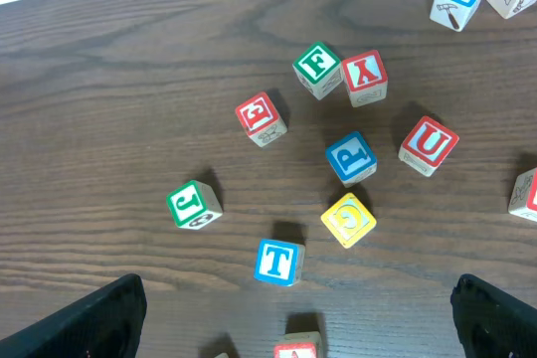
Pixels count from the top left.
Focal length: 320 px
If the camera were centred on the yellow cube at (x=349, y=220) and should pan to centre the pale block at (x=457, y=15), which pan direction would be an error, left or right? -> left
If the gripper was sweeping rightward in the camera view to line up with the pale block at (x=457, y=15) and stopped now, which describes its error, stopped short or overshot? -> stopped short
Splitting the photo into two halves along a vertical line through the gripper, is the blue-edged cube at (x=351, y=158) missing from the right or left part? -> left
